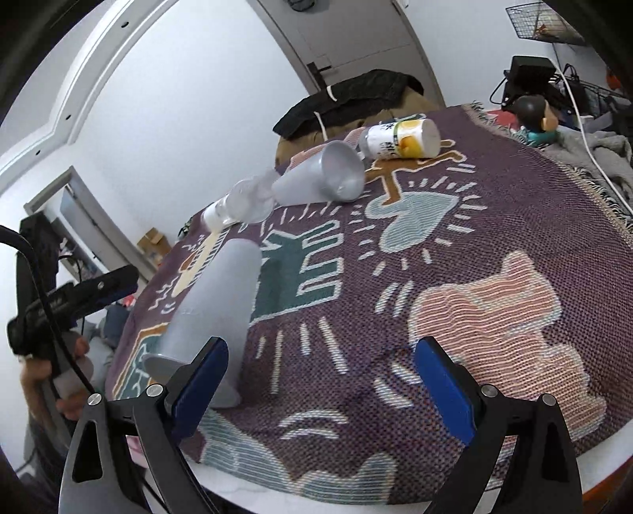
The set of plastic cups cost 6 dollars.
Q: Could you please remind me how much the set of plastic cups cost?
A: 6 dollars.
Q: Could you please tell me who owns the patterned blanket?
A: Sorry, the photo can't show that.
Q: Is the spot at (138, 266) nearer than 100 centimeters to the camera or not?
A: No.
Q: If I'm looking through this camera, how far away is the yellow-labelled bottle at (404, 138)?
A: About 30.2 centimeters.
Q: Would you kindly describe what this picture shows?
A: A gripper with blue-padded jaws faces a purple patterned woven blanket with translucent cups and a white bottle with a yellow label lying on it, in a white-walled room with a door behind.
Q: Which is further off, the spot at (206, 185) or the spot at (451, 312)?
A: The spot at (206, 185).
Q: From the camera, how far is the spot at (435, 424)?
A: About 10.7 centimeters.
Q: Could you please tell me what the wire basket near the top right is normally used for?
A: It is normally used for holding or storing small items.
